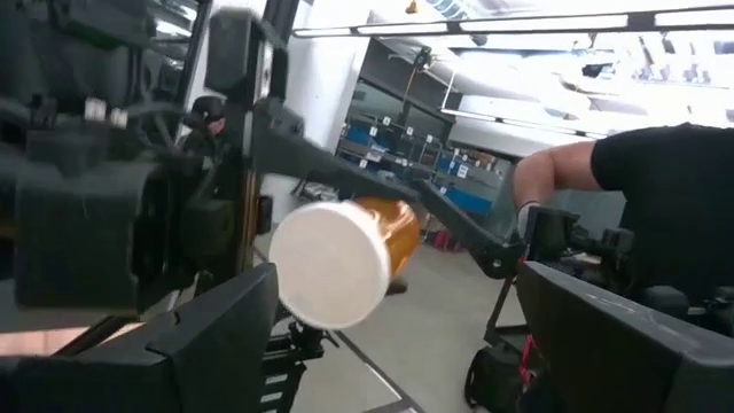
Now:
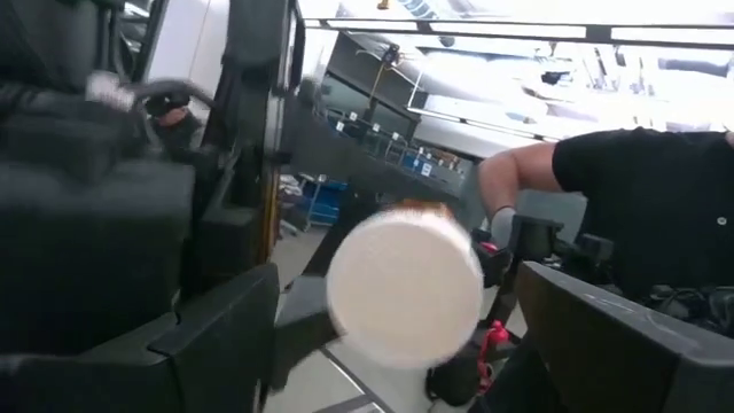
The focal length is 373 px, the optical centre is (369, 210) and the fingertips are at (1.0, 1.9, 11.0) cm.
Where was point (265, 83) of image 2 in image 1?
[239, 100]
